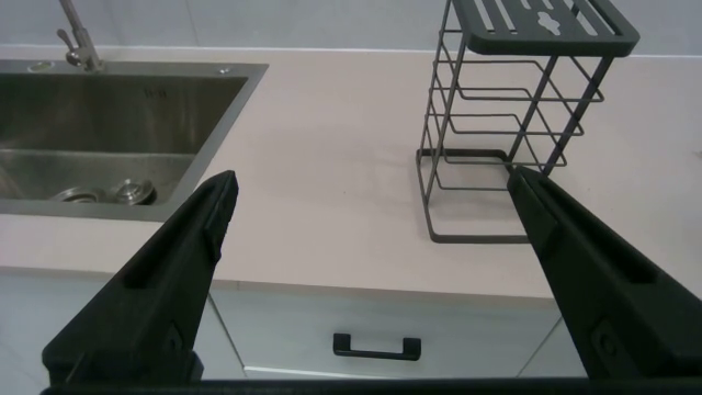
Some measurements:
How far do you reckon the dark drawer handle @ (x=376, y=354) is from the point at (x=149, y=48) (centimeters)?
Roughly 77.3 cm.
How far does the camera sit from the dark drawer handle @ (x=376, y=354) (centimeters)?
Roughly 41.9 cm.
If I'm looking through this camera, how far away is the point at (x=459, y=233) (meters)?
Roughly 0.377 m.
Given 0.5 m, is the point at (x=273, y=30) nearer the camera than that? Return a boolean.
False
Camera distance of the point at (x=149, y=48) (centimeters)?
Roughly 76.9 cm.
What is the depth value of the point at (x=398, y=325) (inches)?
Roughly 16.0 in.
